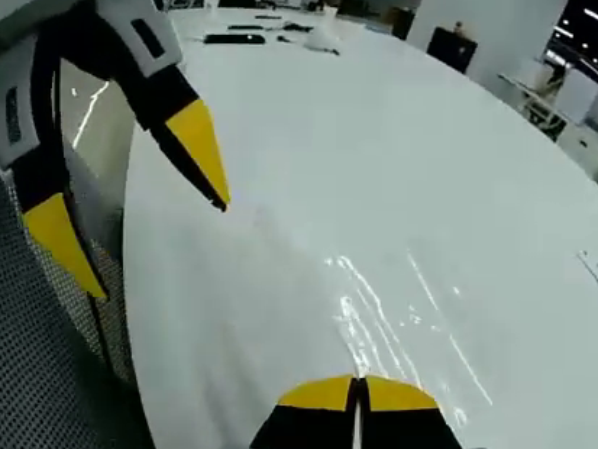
Give me the range from the camera to the spot at pixel x=472, y=358. Tell me briefly.
205 mm or so.

How far is the spot at pixel x=223, y=313 from the spot at pixel x=472, y=358? Tell me briefly.
It comes to 200 mm.

Work out how far the spot at pixel x=536, y=248 is from the camera's viewpoint. Tell me briefly.
That's 323 mm.

I want to know how far the spot at pixel x=532, y=377 is from the camera. Tell me briefly.
192 mm, roughly.

Camera-to-spot at pixel x=223, y=313 range? Tell me briefly.
Its depth is about 208 mm.

What distance separates the spot at pixel x=536, y=248 from the spot at pixel x=243, y=433? Tell me briefly.
Roughly 407 mm in a straight line.

Compute the norm of the vector from the spot at pixel x=348, y=223 to the spot at pixel x=532, y=377. Tell me briefly.
About 235 mm.

